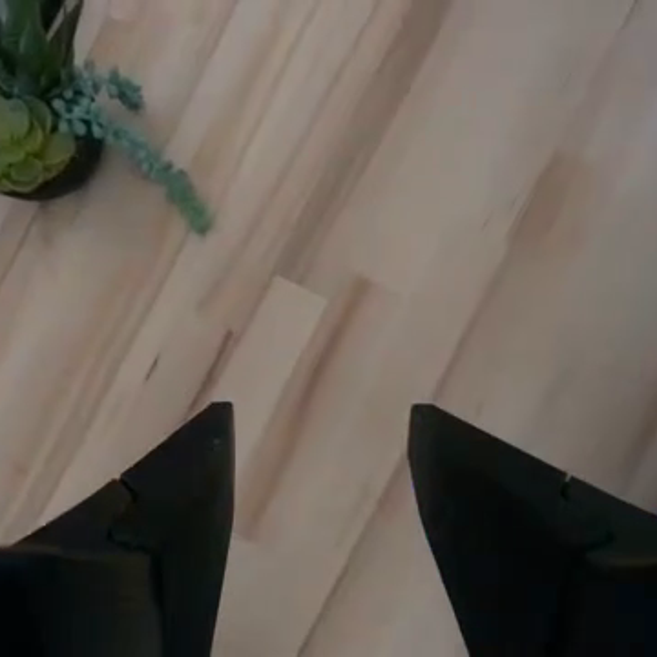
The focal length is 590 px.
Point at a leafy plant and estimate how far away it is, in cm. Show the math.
Position in the image: (15, 148)
Opposite edges: (10, 189), (19, 99)
Span in pixels = √((19 − 10)² + (189 − 99)²) = 90 px
Real span ≈ 5.7 cm
Distance = focal length × real span / span in pixels = 590 × 5.7 / 90 = 37.4 cm
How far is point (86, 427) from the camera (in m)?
0.433
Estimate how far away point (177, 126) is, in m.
0.443
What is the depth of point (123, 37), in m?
0.454
